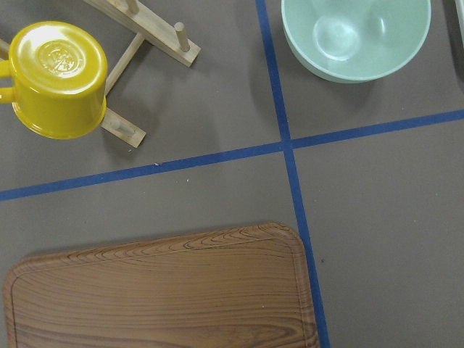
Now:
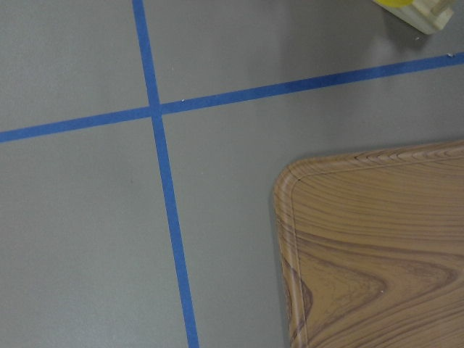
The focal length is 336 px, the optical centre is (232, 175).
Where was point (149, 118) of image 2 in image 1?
out of view
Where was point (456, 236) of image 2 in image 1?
[152, 324]
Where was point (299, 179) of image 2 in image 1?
[17, 277]
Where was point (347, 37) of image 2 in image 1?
[69, 150]
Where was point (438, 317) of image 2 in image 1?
out of view
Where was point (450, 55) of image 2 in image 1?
[157, 164]
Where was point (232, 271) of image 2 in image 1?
out of view
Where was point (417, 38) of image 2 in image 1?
[129, 150]
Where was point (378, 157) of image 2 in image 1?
[85, 256]
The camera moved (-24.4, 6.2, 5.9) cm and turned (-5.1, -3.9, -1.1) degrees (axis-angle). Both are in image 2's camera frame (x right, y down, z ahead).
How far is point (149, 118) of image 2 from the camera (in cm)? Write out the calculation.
In image 1: out of view, so can't triangulate
Depth by eye ≈ 30.9 cm
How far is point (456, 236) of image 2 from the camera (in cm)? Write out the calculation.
In image 1: (152, 324)
Lens distortion: small
With the camera's turn undone = (152, 324) rotated by (5.1, 3.9, 1.1) degrees = (176, 286)
Disparity in x = 176 − 456 = -280 px
Pixels from centre = 176 − 232 = -56 px
Depth = (focal length × move right − pixels from centre × move ahead) / disparity = (336 × (-24.4) − (-56) × 5.9) / (-280) = (-8198.4 − (-330.4)) / (-280) = -7868 / (-280) = 28.1 cm
